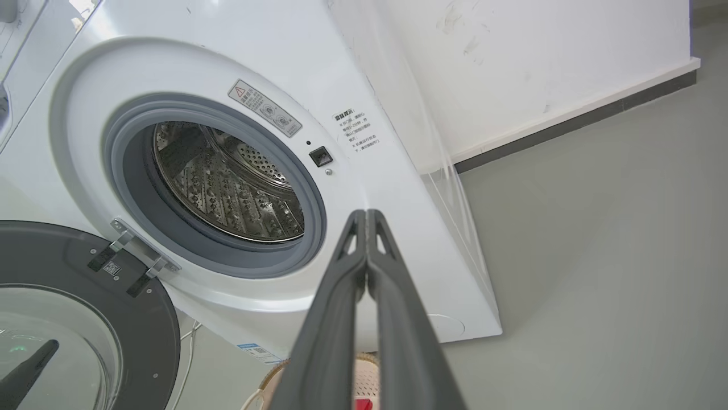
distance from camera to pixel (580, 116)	80 cm
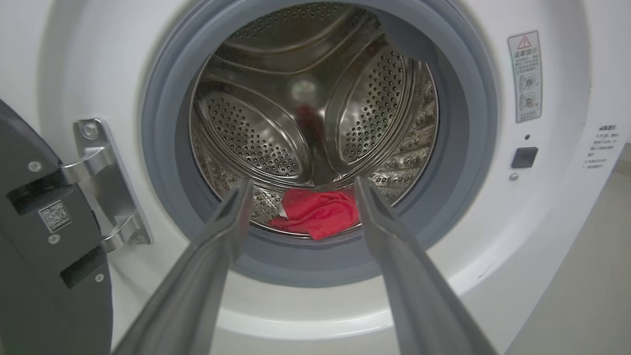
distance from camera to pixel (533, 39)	21 cm
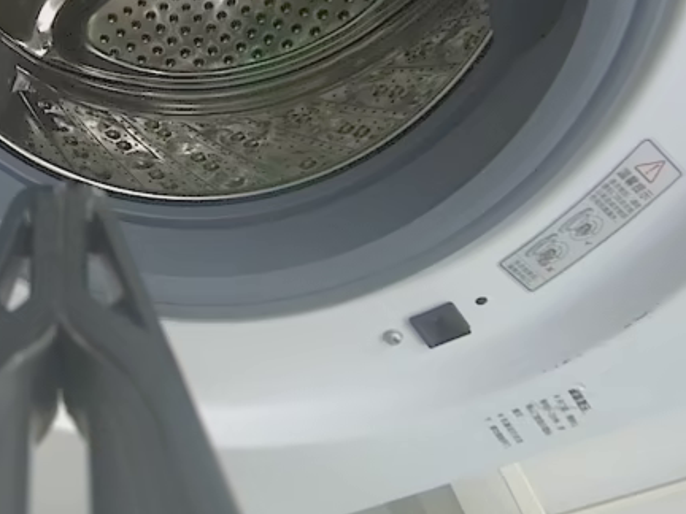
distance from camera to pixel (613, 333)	42 cm
